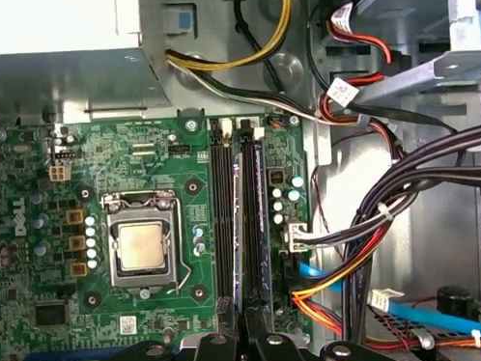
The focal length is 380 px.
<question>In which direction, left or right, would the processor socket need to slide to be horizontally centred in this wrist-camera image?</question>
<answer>right</answer>
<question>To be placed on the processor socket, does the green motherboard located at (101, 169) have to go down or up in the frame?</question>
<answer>down</answer>
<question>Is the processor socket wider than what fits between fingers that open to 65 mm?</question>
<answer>nope</answer>
